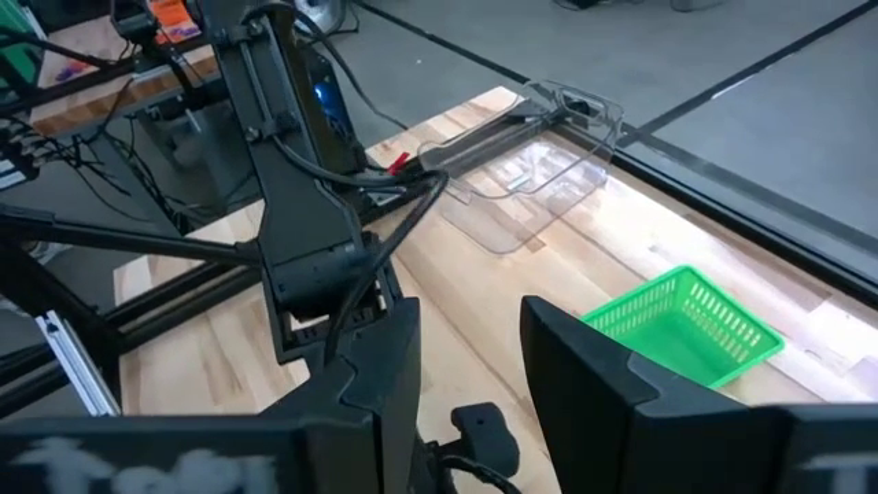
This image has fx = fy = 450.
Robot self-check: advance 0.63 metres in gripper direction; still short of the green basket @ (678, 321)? No
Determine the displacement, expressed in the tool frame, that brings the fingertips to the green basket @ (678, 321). Right by 9.6 inches, down by 7.4 inches, forward by 12.5 inches
